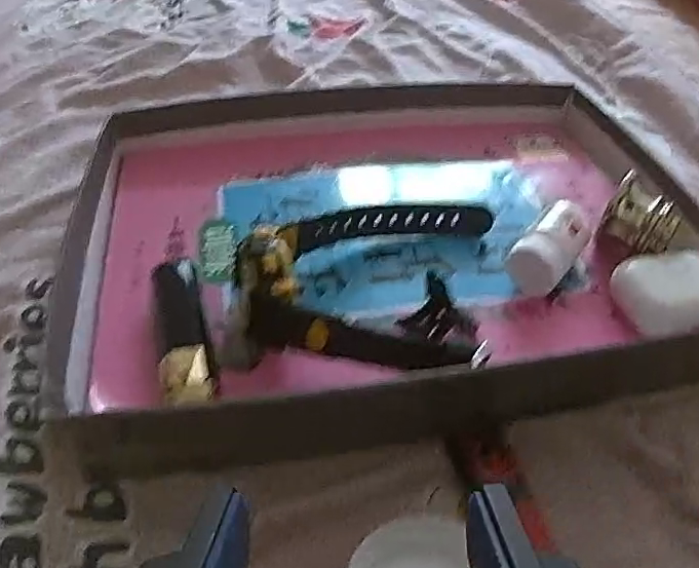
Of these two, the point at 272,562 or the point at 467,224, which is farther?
the point at 467,224

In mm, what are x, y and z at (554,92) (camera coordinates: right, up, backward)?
(138, 132, -400)

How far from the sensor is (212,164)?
35.7 cm

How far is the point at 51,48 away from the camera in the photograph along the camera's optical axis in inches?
19.37

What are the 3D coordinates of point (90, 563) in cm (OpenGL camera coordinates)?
(-8.6, -9.0, -18.1)

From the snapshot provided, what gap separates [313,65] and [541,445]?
0.35m

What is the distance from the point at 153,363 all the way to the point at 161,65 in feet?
0.99

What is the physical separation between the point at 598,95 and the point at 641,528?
383mm

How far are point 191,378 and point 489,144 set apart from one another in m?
0.25

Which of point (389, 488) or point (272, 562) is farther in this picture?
point (389, 488)

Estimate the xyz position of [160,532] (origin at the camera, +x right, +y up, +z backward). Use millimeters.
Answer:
(-65, -84, -196)

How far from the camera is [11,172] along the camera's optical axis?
1.148ft

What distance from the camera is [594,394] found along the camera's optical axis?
23.4 centimetres

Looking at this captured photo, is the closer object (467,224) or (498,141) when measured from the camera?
(467,224)

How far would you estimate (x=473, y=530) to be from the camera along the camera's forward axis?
10.9 cm

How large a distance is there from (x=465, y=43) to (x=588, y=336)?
34.9 cm

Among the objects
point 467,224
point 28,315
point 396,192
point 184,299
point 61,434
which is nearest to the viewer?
point 61,434

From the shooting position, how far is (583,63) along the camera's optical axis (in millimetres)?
524

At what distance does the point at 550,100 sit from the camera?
0.40 m

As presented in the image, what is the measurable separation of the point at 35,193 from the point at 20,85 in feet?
0.56

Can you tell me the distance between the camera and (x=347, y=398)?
20.3 cm

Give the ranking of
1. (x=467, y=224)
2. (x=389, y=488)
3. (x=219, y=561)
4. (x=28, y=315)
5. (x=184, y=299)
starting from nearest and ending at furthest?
1. (x=219, y=561)
2. (x=389, y=488)
3. (x=184, y=299)
4. (x=28, y=315)
5. (x=467, y=224)

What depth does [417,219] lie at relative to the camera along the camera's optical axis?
30.2 centimetres
